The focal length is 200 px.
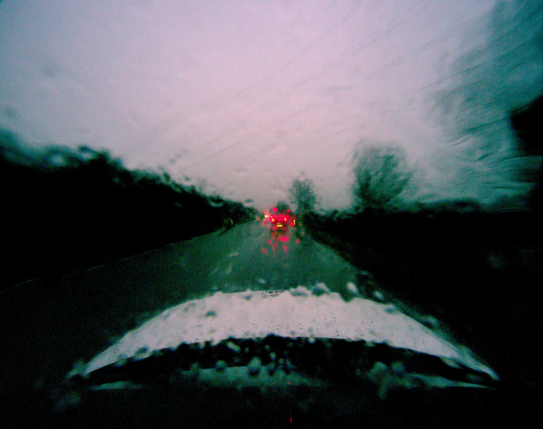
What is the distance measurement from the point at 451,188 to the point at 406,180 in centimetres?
472

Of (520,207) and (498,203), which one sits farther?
(498,203)

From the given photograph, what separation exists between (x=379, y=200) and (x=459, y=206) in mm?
5030

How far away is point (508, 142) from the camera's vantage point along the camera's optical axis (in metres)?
5.71

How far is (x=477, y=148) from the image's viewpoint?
287 inches

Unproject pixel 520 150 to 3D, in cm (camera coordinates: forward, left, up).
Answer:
(587, -709, 178)

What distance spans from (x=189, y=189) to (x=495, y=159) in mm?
26318

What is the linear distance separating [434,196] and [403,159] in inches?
262

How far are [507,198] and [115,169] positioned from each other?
64.8ft

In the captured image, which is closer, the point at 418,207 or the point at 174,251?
the point at 174,251

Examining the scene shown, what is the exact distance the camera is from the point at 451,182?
29.3 feet

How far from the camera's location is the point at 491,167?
7.11 m

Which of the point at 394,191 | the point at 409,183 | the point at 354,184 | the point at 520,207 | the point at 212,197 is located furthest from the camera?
the point at 212,197

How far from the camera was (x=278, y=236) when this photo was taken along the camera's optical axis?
61.3ft

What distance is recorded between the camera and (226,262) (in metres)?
6.75

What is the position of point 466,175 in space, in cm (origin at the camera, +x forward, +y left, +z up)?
(812, -766, 149)

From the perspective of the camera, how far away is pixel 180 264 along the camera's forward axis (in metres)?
6.42

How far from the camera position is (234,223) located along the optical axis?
95.2 feet

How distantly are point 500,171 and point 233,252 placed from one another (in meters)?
9.99

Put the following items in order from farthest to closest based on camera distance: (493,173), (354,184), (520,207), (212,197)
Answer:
1. (212,197)
2. (354,184)
3. (493,173)
4. (520,207)

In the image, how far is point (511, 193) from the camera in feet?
19.0

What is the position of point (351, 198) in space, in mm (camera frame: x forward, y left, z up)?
(17297, -6488, 1267)

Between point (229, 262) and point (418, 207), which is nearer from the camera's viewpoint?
point (229, 262)
